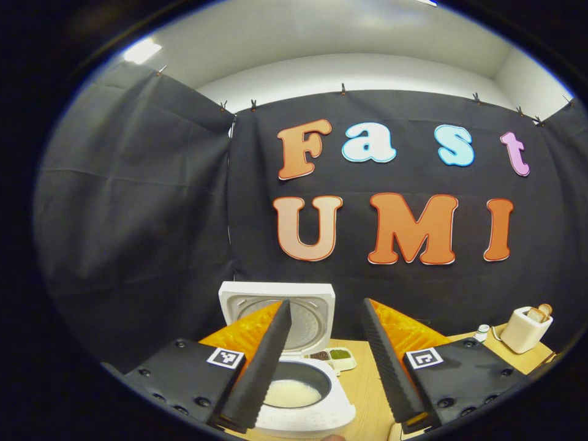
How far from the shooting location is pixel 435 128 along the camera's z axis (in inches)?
24.81

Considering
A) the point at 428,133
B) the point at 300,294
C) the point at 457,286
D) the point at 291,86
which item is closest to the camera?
the point at 300,294

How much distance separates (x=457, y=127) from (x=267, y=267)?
49.03 inches

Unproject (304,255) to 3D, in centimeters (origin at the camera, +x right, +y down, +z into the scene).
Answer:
(4.5, 17.9, 86.5)

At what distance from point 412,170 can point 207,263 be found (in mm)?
1041

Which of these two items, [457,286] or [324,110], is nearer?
[457,286]

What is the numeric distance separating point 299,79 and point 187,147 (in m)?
0.921

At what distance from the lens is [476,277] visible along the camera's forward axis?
1.665 feet

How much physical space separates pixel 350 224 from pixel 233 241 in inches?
25.32

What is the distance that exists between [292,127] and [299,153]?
0.663 ft

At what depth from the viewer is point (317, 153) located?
2.875ft

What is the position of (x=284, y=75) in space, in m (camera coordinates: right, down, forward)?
(-0.136, -1.224, 1.088)

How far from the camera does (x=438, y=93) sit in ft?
2.032

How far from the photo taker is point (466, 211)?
1.833 feet

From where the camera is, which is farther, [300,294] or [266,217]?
[266,217]

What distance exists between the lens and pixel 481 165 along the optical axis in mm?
528

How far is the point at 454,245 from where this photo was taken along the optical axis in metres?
0.574

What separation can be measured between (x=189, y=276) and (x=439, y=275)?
41.48 inches

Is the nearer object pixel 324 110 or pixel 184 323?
pixel 184 323

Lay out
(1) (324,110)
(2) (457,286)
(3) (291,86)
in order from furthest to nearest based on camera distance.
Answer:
(3) (291,86) → (1) (324,110) → (2) (457,286)

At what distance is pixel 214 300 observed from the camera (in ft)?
2.849

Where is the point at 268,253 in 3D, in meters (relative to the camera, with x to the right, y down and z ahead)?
(-0.132, 0.186, 0.974)

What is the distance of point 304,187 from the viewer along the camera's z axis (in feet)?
2.922
